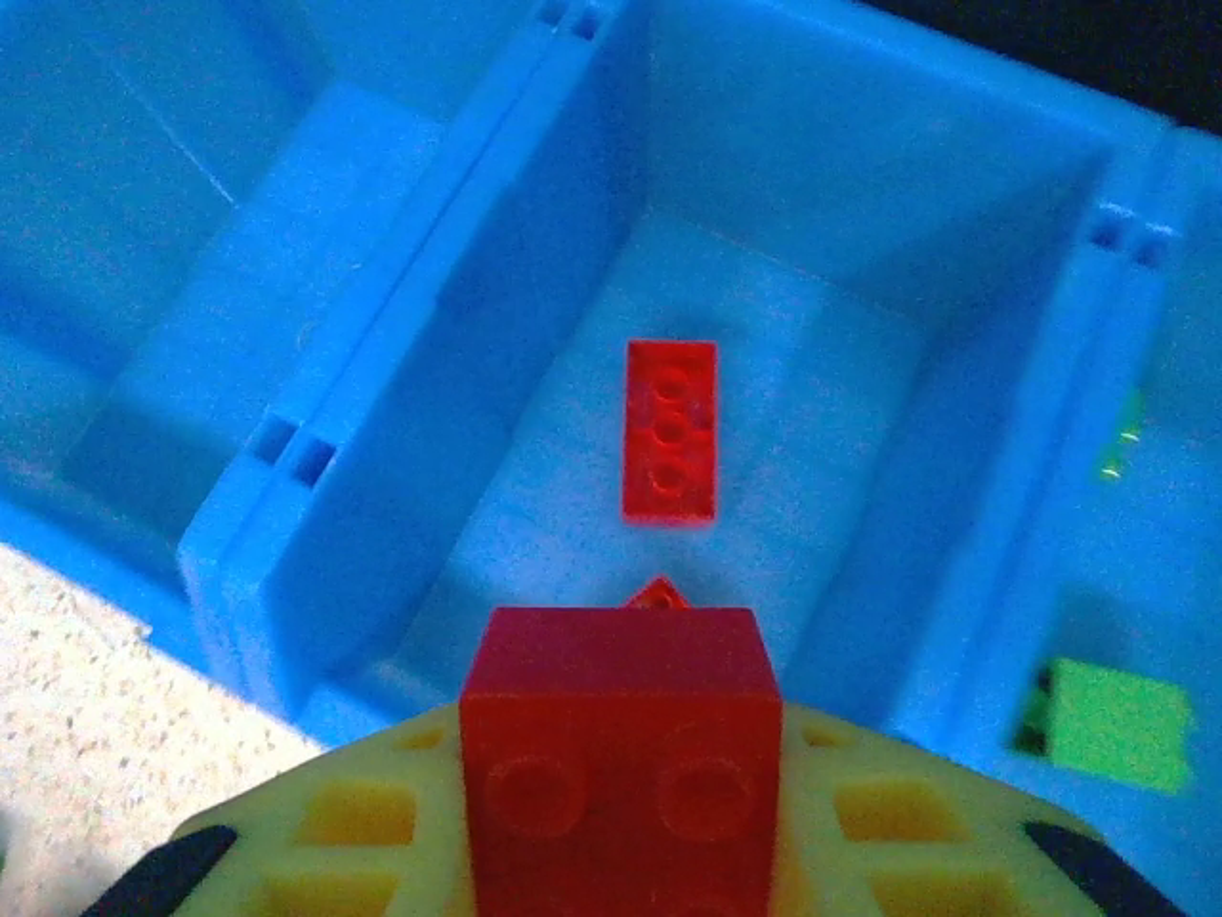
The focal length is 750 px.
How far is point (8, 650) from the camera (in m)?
0.271
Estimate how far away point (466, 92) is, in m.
0.291
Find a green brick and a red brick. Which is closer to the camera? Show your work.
Green brick: at (1117, 723), depth ~ 22.2 cm
Red brick: at (621, 709), depth ~ 7.0 cm
Depths: 7.0 < 22.2
Closer: red brick
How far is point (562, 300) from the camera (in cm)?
26.2
